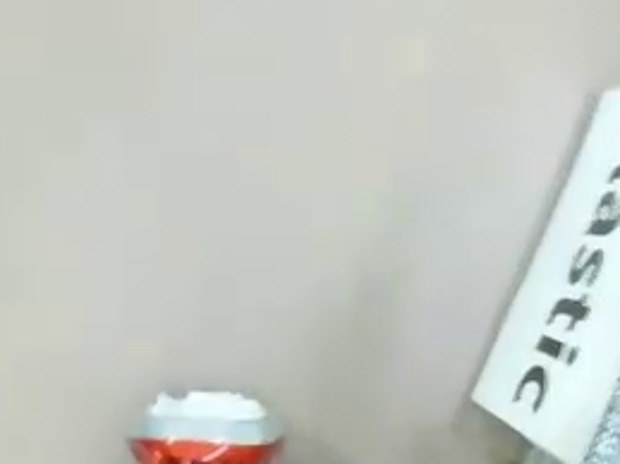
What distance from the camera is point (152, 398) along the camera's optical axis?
28.7 cm

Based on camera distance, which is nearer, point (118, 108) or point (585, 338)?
point (585, 338)

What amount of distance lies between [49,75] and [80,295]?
0.272ft

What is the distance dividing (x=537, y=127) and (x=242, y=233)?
0.106 m

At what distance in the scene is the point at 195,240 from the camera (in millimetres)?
293

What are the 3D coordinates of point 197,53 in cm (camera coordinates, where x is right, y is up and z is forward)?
(-3.9, 6.3, 30.2)

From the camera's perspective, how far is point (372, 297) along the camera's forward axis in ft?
0.936

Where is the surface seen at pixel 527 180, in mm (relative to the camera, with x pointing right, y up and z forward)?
(73, 18, 285)

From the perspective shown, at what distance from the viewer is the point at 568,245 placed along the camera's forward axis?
0.259 metres

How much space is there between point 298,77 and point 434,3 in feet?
0.180

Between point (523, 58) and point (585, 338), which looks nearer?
point (585, 338)

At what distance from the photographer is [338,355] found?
0.931 feet

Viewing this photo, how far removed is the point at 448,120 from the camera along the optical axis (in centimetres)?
29.0

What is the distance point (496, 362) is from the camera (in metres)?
0.270

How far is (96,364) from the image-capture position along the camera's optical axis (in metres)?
0.290

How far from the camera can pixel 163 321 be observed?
0.290m

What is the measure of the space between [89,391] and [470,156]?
0.152 metres

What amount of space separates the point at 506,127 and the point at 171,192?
4.57 inches

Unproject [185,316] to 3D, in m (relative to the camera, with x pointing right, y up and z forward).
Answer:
(-0.042, -0.029, 0.290)

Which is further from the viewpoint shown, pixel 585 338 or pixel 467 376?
pixel 467 376

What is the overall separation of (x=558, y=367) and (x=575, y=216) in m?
0.053
